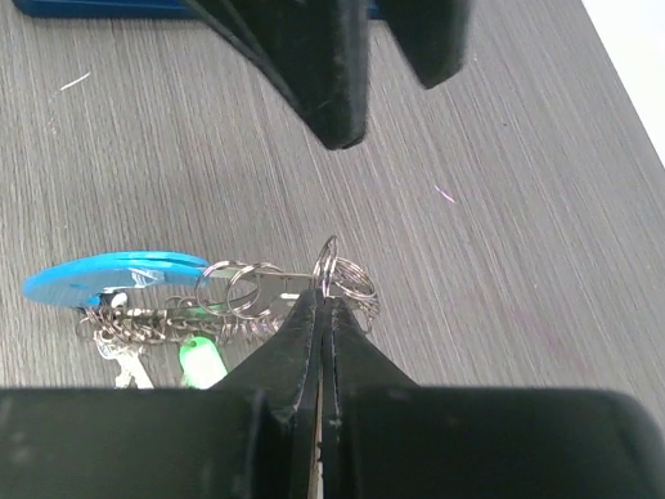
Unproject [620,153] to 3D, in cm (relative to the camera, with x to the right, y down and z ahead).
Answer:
(31.7, -10.6, 55.0)

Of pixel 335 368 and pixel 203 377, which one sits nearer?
pixel 335 368

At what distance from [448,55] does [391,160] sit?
0.882 feet

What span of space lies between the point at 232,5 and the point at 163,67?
0.913 feet

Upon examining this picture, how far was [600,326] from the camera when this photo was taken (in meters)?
0.445

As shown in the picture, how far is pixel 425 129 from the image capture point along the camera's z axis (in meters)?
0.446

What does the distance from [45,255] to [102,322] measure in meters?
0.052

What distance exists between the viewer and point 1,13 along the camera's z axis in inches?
13.15

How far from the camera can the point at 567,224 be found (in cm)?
47.5

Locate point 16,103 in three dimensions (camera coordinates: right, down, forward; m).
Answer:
(-0.202, -0.093, 0.317)

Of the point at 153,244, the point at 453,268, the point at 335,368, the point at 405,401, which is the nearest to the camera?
the point at 405,401

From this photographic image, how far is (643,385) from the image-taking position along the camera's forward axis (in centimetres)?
43.9

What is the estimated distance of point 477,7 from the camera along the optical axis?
1.785 ft

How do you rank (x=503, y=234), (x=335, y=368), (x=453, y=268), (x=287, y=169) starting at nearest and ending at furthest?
(x=335, y=368) < (x=287, y=169) < (x=453, y=268) < (x=503, y=234)

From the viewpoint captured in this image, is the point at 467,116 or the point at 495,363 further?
the point at 467,116

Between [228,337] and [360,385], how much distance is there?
0.780 ft

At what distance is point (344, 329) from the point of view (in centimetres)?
11.1

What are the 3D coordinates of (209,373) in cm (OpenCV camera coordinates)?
(-7.1, 7.1, 28.9)

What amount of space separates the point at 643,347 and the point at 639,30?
40.1 cm

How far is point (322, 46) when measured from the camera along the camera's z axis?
0.366 ft

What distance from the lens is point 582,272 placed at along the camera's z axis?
460mm

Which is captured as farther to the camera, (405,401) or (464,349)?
(464,349)
